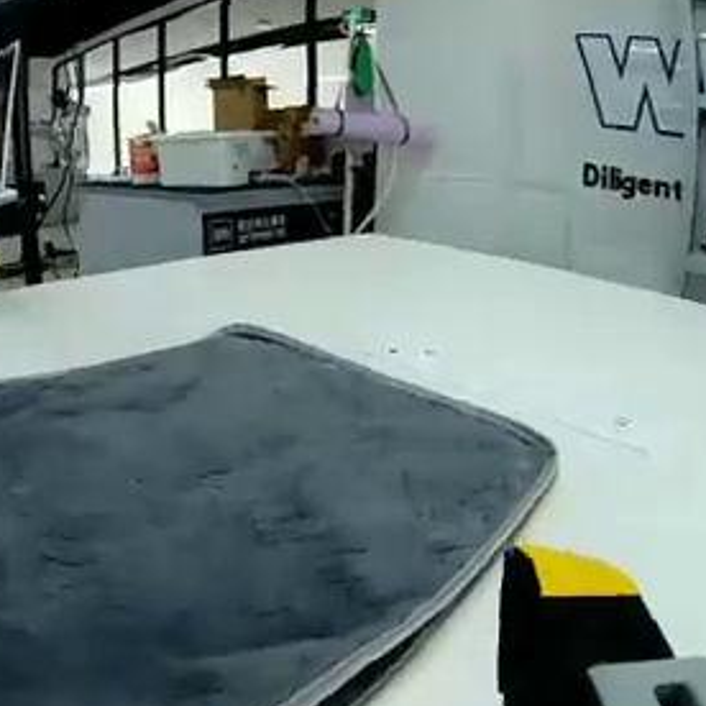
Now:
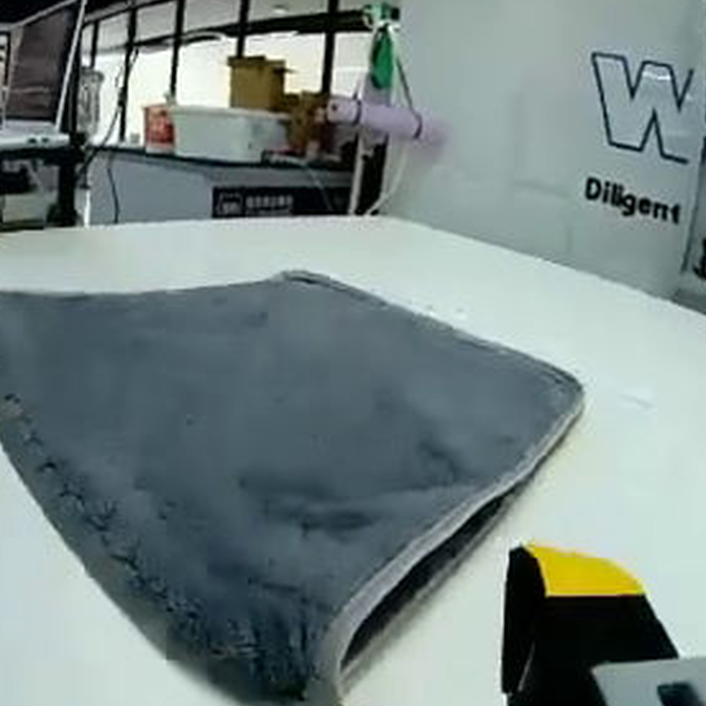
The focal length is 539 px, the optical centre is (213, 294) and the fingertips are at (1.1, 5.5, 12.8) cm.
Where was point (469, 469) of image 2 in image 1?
[376, 597]
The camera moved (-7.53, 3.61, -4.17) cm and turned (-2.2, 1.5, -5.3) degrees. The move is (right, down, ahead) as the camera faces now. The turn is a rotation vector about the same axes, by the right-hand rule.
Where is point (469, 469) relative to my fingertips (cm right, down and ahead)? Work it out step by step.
Same point in image 1: (376, 597)
Lens distortion: too large to triangulate
Depth ≈ 24.0 cm
Right of the camera ≈ 12.9 cm
Down from the camera ≈ 8.9 cm
Offset = (right, down, depth) - fingertips = (12.9, 8.9, 24.0) - (1.1, 5.5, 12.8) = (11.8, 3.4, 11.2) cm
Is that point where the fingertips would close? no
